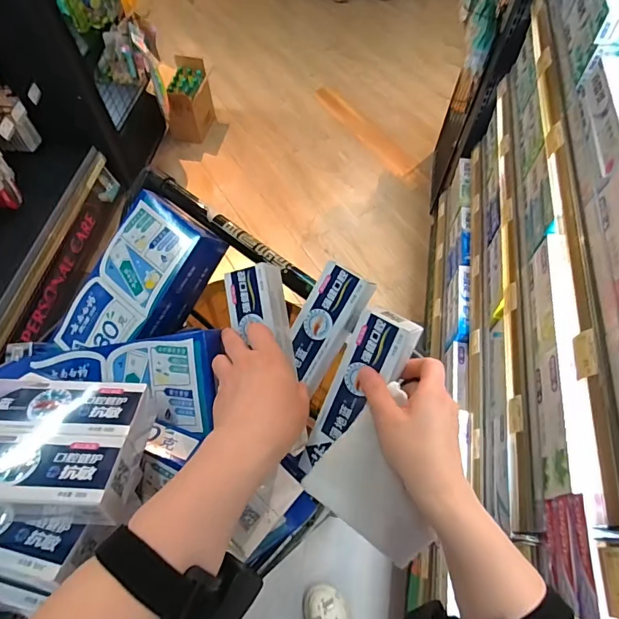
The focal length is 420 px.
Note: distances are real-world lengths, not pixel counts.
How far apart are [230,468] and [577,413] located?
52.4 centimetres

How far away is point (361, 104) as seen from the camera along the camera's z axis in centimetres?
253.7

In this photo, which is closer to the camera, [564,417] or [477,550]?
[477,550]

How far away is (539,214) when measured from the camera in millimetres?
848

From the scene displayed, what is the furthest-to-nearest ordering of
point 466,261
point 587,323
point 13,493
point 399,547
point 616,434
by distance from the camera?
point 466,261
point 587,323
point 616,434
point 399,547
point 13,493

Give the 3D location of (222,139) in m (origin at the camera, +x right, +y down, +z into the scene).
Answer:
(-0.506, -0.989, 2.414)

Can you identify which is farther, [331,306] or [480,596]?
[331,306]

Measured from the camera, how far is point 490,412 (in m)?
0.966

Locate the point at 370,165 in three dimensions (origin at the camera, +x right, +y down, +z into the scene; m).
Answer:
(0.333, -0.788, 2.274)

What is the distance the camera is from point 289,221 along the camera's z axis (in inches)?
79.96

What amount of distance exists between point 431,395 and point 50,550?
12.04 inches

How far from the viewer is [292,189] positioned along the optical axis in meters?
2.187

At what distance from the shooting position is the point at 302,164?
230.9 cm

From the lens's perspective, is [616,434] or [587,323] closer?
[616,434]

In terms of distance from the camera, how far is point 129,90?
1.994 metres

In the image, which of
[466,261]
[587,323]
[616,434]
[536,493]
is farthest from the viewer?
[466,261]

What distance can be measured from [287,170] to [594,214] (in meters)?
1.846

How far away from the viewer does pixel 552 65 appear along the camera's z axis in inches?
35.08

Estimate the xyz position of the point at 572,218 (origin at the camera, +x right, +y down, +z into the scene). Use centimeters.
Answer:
(43.3, -15.0, 68.5)

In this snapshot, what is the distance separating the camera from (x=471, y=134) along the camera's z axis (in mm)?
1485

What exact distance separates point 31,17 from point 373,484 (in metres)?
1.973

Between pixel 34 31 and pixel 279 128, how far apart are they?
127.6 centimetres

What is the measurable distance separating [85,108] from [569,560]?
216.6 cm
